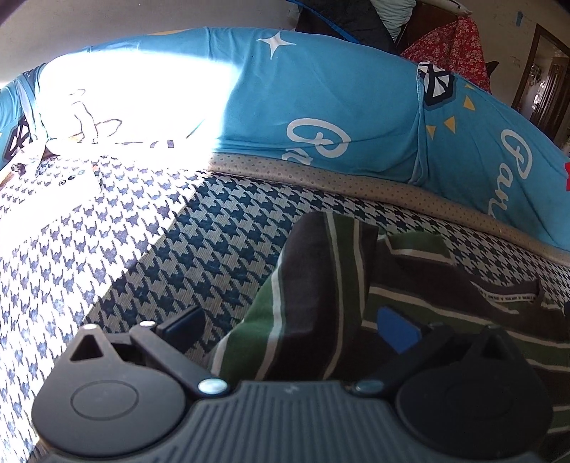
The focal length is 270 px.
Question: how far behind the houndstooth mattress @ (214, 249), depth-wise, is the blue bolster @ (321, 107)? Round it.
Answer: 6 cm

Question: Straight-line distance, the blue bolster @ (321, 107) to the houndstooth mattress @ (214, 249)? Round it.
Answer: 21 cm

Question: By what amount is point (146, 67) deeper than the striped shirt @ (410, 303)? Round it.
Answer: 6 cm

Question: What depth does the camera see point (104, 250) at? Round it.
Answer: 21 cm

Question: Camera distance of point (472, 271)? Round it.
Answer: 25 cm

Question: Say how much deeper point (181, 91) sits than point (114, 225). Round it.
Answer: 6 cm

